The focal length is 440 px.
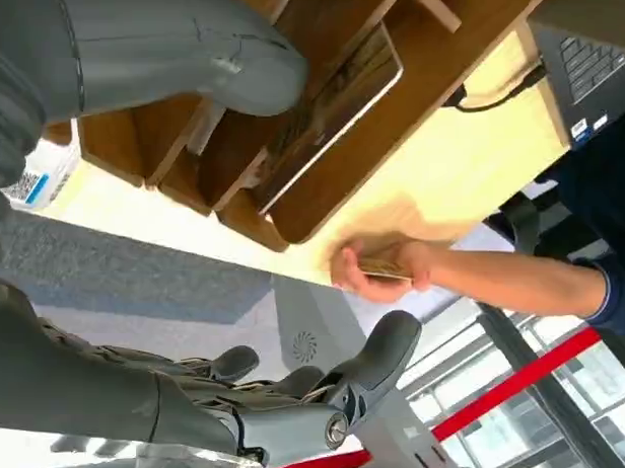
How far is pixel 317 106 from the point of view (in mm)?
129

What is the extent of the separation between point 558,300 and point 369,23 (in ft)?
1.572

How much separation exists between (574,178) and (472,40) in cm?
59.2

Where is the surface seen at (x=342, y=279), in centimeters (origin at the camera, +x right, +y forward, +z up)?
(3.0, 45.1, -4.6)

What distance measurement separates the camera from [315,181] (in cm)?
16.5

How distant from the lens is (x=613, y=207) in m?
0.573

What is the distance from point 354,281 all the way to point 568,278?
0.259m

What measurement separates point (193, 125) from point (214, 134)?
26 millimetres

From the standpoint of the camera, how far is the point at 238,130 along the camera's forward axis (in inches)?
6.22

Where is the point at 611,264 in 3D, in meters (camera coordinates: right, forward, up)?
(0.357, 0.528, -0.037)

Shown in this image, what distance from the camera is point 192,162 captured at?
168 mm

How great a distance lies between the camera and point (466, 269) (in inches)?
18.84

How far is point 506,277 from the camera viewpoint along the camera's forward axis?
1.600 feet

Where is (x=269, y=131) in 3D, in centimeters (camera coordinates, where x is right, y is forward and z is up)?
(-1.5, 14.8, 3.5)

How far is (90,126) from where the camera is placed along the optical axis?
0.145 metres

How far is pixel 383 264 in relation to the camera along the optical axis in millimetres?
466

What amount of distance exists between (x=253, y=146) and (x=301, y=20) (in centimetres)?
4.5
